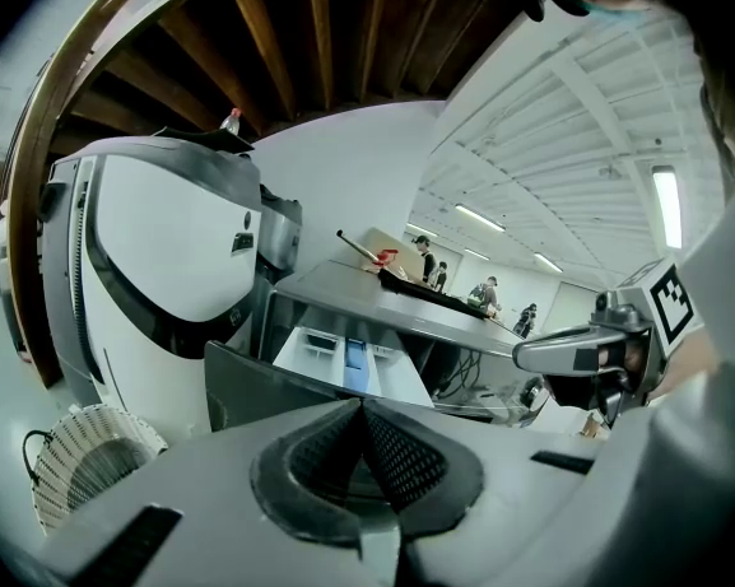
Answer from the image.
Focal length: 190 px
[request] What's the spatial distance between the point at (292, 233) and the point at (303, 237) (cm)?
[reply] 42.1 centimetres
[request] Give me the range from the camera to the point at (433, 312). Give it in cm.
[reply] 36.7 centimetres
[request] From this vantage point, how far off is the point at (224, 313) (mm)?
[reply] 456 millimetres
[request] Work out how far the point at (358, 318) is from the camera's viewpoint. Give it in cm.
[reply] 21.6 centimetres
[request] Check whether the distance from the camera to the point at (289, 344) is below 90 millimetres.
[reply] Nope
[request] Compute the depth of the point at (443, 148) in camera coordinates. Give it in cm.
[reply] 205.8 centimetres
